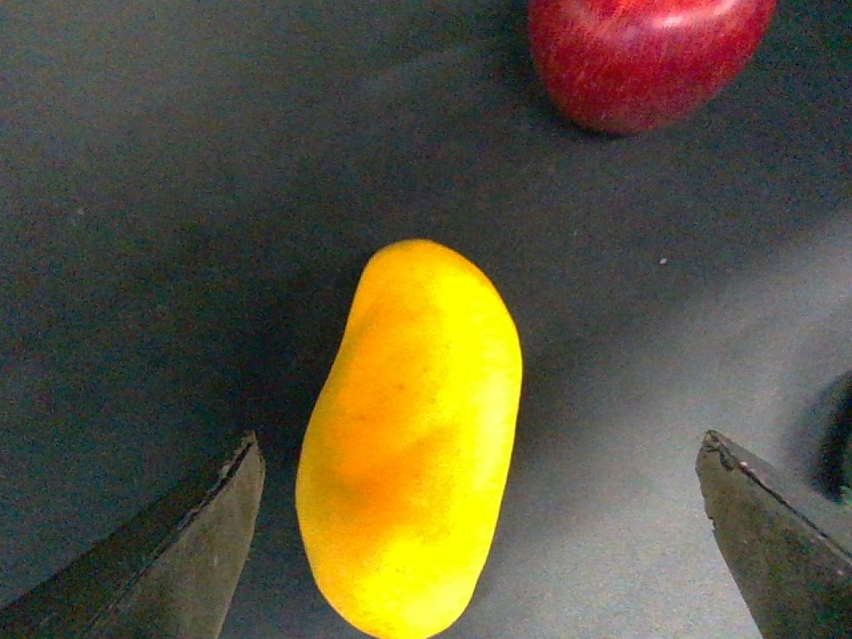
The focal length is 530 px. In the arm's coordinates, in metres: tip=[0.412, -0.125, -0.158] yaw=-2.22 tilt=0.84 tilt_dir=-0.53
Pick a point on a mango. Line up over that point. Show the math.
Mango: at (409, 438)
Where the gripper would land: (474, 457)
Offset right in the picture ≈ -0.016 m
Offset up in the picture ≈ 0.005 m
Picture right, in the arm's axes = (cos(yaw), sin(yaw)) = (cos(-2.22), sin(-2.22)) = (-0.605, -0.797)
Picture up, in the arm's axes = (-sin(yaw), cos(yaw)) = (0.797, -0.605)
Move = offset right · picture right + offset up · picture up = -0.016 · (-0.605, -0.797) + 0.005 · (0.797, -0.605) = (0.014, 0.010) m
New position = tip + move = (0.412, -0.125) + (0.014, 0.010) = (0.426, -0.115) m
Length of the move = √(0.014² + 0.010²) = 0.017 m
Lined up before moving (within 0.02 m)? 0.017 < 0.02, so yes
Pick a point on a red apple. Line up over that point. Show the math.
Red apple: at (626, 65)
Where the gripper would land: (474, 457)
Offset right in the picture ≈ 0.048 m
Offset up in the picture ≈ 0.118 m
Picture right, in the arm's axes = (cos(yaw), sin(yaw)) = (cos(-2.22), sin(-2.22)) = (-0.605, -0.797)
Picture up, in the arm's axes = (-sin(yaw), cos(yaw)) = (0.797, -0.605)
Move = offset right · picture right + offset up · picture up = 0.048 · (-0.605, -0.797) + 0.118 · (0.797, -0.605) = (0.065, -0.110) m
New position = tip + move = (0.412, -0.125) + (0.065, -0.110) = (0.477, -0.235) m
Length of the move = √(0.065² + (-0.110)²) = 0.128 m
Lined up before moving (within 0.02 m)? 0.128 ≥ 0.02, so no
